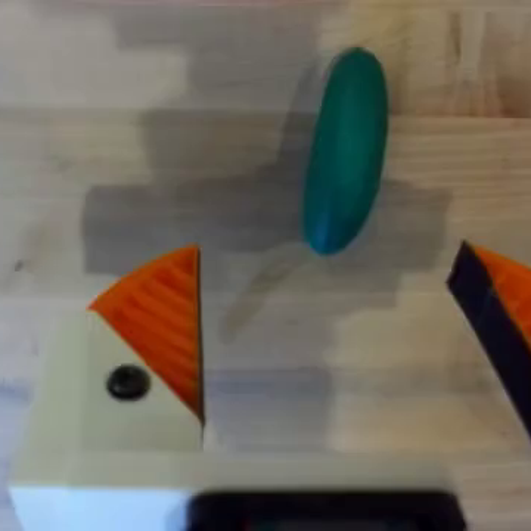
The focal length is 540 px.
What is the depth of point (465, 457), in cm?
31.4
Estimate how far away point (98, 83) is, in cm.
24.7
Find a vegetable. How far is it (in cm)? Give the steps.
Position in the image: (347, 148)
Endpoints: (327, 254), (368, 50)
Span in pixels = sqrt((368 - 327)^2 + (254 - 50)^2) = 208 px
Actual span: about 9.1 cm
Depth = focal length * actual span / span in pixels = 540 * 9.1 / 208 = 23.6 cm
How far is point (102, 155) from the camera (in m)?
0.254
